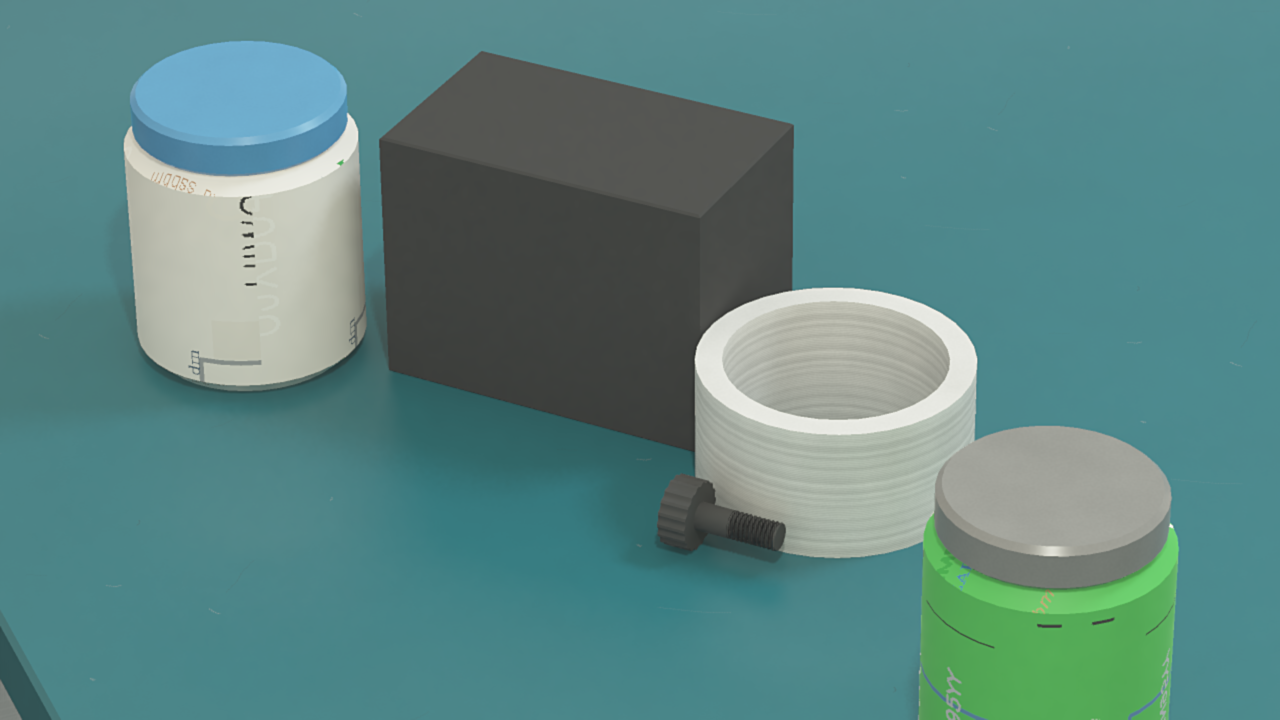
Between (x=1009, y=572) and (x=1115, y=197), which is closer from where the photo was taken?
(x=1009, y=572)

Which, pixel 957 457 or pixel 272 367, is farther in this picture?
pixel 272 367

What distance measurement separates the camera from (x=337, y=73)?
1.628 metres

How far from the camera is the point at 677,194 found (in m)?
1.568

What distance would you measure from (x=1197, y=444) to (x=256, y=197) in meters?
0.332

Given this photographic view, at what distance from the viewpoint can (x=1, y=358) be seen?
1663 mm

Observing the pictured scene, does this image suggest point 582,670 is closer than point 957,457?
No

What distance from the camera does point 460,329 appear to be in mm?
1628

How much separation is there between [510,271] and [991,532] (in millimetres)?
297

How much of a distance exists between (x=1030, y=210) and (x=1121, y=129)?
73 mm

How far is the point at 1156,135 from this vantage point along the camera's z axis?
1795 millimetres

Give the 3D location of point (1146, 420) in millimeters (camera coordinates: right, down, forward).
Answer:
(175, 21, 1621)

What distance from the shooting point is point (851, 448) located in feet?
5.014

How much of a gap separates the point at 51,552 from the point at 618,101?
25.1 centimetres

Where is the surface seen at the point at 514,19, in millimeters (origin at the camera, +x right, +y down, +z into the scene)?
(-50, -136, 1882)

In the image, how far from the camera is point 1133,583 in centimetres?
136.6

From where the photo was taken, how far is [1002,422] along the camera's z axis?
162.1 centimetres

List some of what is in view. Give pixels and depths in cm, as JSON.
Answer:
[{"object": "bolt", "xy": [703, 517], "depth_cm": 154.5}]
